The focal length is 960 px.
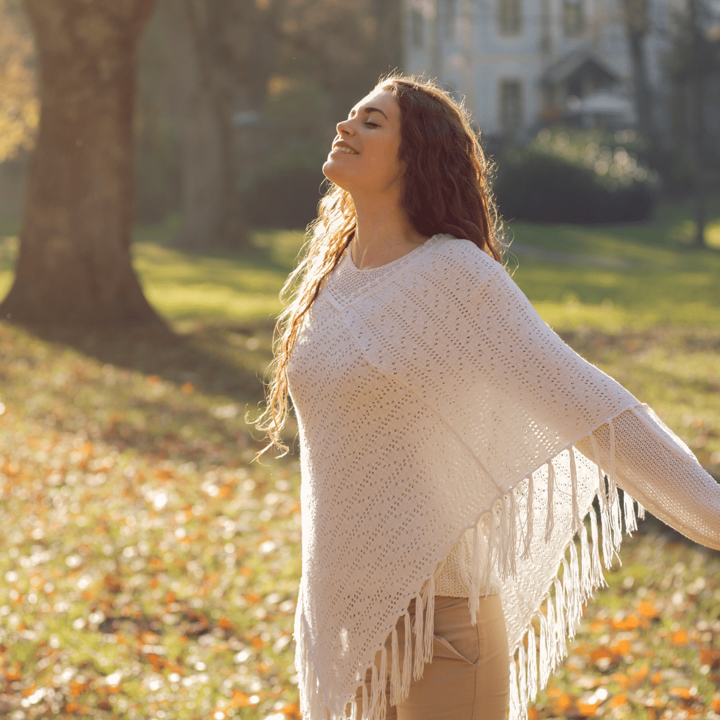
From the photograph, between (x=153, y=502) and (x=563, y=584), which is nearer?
(x=563, y=584)

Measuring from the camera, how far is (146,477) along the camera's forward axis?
8.08m

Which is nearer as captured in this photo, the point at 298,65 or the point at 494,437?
the point at 494,437

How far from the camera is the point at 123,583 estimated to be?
6.00 meters

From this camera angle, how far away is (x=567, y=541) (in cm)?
260

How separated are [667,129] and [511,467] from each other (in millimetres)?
45903

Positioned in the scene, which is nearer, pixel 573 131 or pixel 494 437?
pixel 494 437

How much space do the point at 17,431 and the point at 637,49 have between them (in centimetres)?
3654

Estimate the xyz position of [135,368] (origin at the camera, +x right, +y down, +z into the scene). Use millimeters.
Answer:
(-2800, 104, 11961)

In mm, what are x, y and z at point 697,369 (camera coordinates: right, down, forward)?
(3952, 105, 11250)

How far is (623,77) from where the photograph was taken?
48.3 meters

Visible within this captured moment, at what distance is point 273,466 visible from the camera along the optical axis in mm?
8406

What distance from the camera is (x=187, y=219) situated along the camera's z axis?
89.1 feet

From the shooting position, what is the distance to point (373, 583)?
2.44 metres

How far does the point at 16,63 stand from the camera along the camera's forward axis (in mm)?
22922

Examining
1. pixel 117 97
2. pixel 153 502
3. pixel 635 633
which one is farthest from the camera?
pixel 117 97

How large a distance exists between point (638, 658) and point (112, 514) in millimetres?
4071

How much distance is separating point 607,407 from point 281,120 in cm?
4003

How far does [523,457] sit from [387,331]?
0.45 metres

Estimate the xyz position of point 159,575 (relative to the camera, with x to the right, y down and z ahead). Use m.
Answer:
(-1.29, 1.38, 6.15)

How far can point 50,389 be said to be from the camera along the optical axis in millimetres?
10906

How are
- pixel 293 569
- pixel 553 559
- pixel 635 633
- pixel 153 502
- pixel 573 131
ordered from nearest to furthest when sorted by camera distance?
pixel 553 559 → pixel 635 633 → pixel 293 569 → pixel 153 502 → pixel 573 131

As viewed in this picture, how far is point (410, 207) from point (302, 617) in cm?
117
